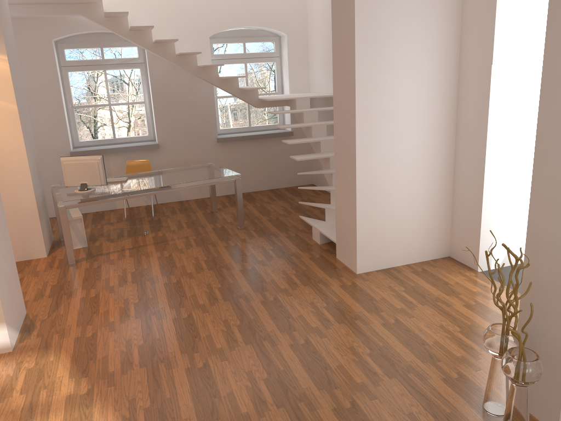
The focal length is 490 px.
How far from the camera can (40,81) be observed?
7.12 m

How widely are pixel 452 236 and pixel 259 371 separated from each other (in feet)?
9.13

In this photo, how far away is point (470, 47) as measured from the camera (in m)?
4.55

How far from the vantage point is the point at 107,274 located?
528 centimetres

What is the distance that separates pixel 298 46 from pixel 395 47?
13.1ft

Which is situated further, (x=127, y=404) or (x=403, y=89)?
(x=403, y=89)

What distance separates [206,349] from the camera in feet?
12.3

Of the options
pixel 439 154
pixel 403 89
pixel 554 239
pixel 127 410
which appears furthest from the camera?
pixel 439 154

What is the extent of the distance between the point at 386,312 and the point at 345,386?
1.10 meters

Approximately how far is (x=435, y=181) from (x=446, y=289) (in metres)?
1.13

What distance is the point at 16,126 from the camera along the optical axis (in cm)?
546

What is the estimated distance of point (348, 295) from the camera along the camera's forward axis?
4526mm

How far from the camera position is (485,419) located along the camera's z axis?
2.88m

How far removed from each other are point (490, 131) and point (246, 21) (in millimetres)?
4749

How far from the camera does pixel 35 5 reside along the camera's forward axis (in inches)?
248

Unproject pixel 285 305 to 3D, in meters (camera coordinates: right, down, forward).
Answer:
(0.04, 0.86, 4.40)

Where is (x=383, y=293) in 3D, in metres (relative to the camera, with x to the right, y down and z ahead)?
(0.96, 0.77, 4.52)

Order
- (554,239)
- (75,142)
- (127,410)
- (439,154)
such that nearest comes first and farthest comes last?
(554,239), (127,410), (439,154), (75,142)

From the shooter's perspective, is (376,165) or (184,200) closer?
(376,165)

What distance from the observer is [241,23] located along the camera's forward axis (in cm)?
780

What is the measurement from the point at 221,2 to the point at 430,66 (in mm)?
4253

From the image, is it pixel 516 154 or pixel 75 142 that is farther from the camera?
pixel 75 142

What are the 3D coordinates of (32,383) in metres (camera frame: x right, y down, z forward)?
(-1.76, 1.23, 3.44)
